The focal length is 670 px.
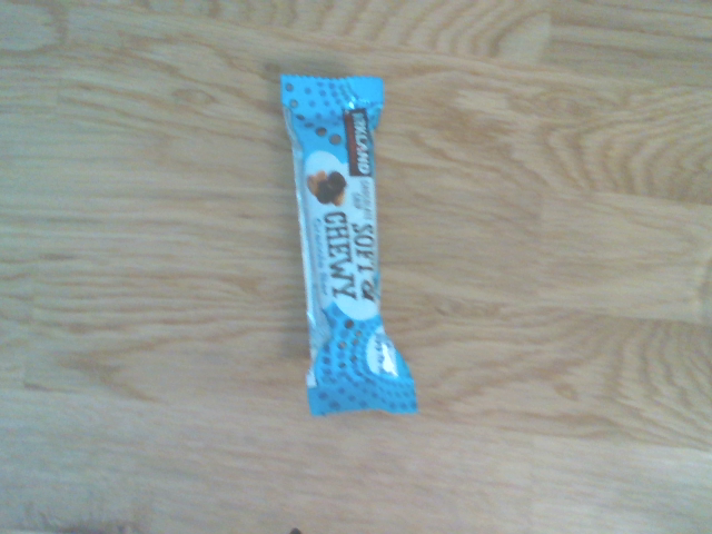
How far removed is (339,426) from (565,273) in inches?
4.42

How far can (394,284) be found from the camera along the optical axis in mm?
274

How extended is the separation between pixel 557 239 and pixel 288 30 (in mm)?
141

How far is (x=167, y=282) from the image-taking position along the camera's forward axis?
26.5 centimetres

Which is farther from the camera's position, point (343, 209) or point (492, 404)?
point (492, 404)

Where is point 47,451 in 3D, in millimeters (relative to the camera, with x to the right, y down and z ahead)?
(-116, 71, 255)

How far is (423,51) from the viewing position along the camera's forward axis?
0.28m

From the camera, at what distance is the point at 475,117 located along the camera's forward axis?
28.3cm

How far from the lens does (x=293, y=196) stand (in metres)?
0.27

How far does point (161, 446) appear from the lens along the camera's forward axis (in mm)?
259

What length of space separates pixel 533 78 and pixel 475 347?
11.6 cm

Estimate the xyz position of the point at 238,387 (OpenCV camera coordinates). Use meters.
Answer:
(-0.046, 0.050, 0.264)

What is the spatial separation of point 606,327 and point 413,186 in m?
0.10

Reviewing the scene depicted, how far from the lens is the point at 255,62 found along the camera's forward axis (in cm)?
27.6

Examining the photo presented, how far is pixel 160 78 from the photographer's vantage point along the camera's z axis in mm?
272

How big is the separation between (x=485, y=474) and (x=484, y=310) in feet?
0.21

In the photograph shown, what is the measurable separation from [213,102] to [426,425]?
0.510 feet

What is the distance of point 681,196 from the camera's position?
290 mm

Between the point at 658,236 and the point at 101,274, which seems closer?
the point at 101,274

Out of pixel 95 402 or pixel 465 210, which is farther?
pixel 465 210

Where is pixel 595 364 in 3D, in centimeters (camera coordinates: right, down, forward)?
(9.8, 4.3, 28.0)
